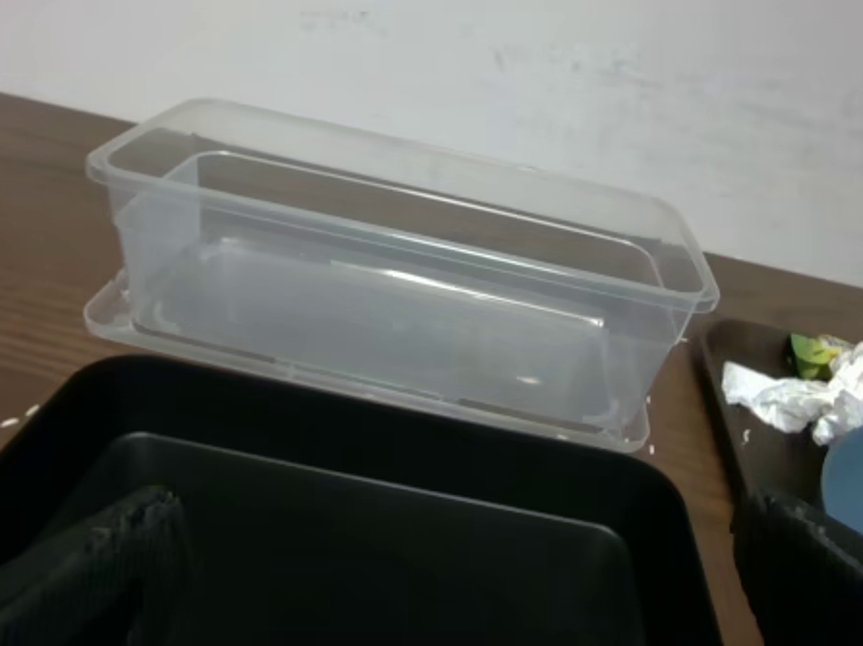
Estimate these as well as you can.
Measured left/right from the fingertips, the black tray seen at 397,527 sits 3cm to the left.
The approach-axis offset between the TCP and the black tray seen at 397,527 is 14cm.
